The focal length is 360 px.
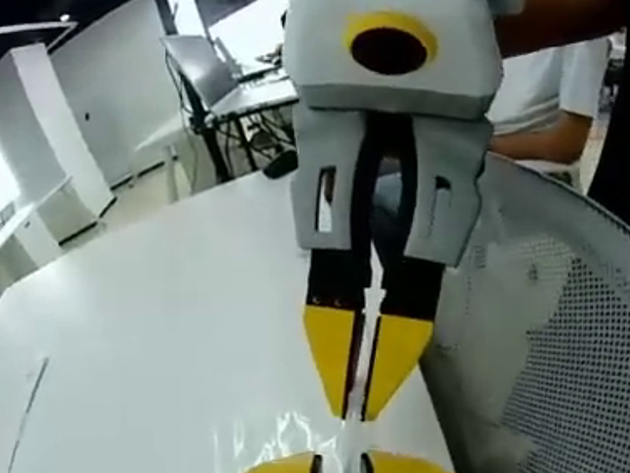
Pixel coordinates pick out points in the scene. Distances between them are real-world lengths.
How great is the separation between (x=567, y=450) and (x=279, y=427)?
0.757ft

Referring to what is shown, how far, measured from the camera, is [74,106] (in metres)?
3.756

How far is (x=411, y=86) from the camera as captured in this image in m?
0.111

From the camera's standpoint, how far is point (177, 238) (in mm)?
652

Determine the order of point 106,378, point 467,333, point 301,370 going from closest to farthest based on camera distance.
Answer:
1. point 467,333
2. point 301,370
3. point 106,378

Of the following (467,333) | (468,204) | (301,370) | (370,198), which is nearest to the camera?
(468,204)

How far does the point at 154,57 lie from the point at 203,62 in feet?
12.542

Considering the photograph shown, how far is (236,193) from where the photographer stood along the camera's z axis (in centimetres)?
74.6

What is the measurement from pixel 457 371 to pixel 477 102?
0.240 metres

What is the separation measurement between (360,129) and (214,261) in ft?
1.432

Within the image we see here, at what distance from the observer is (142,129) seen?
4.146 metres

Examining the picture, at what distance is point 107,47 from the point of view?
3.534 meters

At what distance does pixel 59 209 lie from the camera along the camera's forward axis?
10.849ft

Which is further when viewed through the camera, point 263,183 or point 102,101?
point 102,101

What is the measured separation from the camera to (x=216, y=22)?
152.9 cm

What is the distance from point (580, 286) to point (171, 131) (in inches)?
93.35

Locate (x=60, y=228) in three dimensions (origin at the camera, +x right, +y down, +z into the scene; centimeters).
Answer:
(-297.5, -21.9, 340.8)

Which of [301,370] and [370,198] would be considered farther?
[301,370]

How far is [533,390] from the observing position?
0.659ft

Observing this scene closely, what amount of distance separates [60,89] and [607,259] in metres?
4.964

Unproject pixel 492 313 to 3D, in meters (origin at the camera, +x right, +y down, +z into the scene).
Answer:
(0.141, 0.058, 0.254)

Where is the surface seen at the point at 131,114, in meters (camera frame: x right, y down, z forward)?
(-2.382, -1.660, 4.020)

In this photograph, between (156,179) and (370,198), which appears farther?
(156,179)
